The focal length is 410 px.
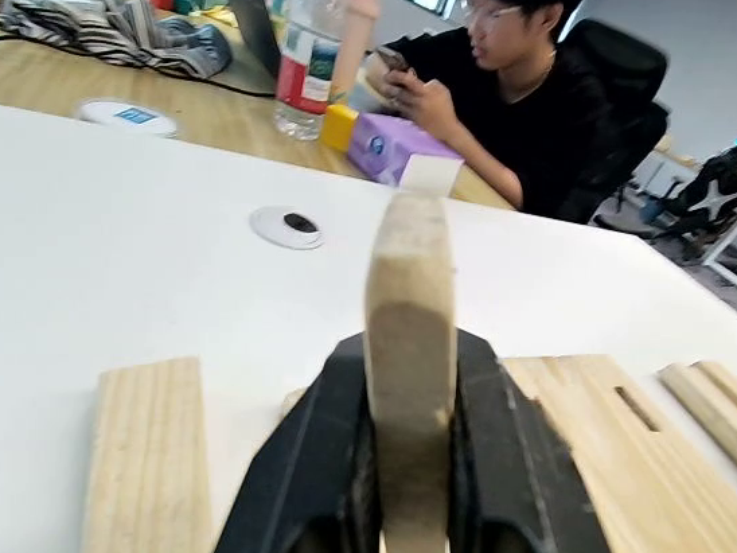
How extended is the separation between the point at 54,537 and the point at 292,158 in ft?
1.509

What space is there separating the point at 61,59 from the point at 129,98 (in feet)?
0.330

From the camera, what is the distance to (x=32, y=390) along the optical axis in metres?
0.184

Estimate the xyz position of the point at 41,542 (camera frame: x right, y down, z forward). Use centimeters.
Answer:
(-11.0, 9.0, 14.1)

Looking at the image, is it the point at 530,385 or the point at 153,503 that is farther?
the point at 530,385

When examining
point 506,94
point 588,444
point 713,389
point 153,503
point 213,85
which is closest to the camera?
point 153,503

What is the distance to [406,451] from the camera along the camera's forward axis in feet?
0.205

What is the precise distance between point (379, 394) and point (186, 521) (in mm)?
135

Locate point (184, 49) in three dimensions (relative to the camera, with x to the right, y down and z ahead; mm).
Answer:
(-272, -339, 659)

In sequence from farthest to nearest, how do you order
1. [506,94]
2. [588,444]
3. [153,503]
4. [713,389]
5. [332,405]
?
[506,94] > [713,389] > [588,444] > [153,503] > [332,405]

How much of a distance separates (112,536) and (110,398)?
2.22 inches

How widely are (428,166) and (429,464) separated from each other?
0.503 meters

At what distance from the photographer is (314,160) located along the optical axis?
55.4cm

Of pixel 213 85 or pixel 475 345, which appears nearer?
pixel 475 345

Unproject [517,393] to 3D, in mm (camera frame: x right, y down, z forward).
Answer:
(24, 19, 63)

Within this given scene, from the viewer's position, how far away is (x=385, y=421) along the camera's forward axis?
0.061 meters

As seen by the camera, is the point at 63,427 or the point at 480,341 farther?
the point at 63,427

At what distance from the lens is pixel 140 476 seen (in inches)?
6.26

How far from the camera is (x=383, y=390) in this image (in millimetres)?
59

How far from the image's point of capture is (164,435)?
0.175 metres

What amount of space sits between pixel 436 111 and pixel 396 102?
0.086 m

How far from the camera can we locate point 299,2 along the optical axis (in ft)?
1.694

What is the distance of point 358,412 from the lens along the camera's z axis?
0.204 feet
